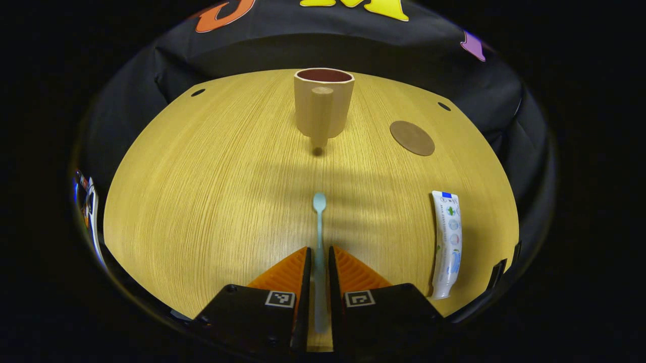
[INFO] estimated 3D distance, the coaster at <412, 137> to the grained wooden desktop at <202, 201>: 35.0 cm
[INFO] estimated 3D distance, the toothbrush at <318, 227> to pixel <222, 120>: 28.6 cm
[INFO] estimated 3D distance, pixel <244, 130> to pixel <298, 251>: 22.5 cm
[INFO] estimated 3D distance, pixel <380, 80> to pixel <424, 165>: 39.7 cm
